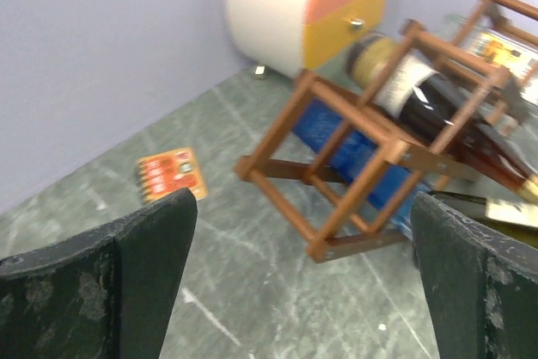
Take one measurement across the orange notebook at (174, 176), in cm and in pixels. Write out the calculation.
Physical size ≈ 8.4 cm
Opposite edges: (141, 184), (200, 171)
Apparent size = √((200 - 141)² + (184 - 171)²) = 60 px
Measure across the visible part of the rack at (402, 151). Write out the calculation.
Physical size ≈ 24.8 cm
Opposite edges: (285, 216), (468, 53)
Apparent size = √((468 - 285)² + (216 - 53)²) = 245 px
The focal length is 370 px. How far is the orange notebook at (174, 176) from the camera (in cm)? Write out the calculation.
Depth = focal length · physical size / apparent size = 370 · 8.4 / 60 = 51.8 cm
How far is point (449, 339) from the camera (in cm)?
10.7
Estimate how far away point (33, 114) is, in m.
0.477
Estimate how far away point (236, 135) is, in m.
0.611
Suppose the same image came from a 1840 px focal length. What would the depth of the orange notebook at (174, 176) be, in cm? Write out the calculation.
Depth = focal length · physical size / apparent size = 1840 · 8.4 / 60 = 257.6 cm
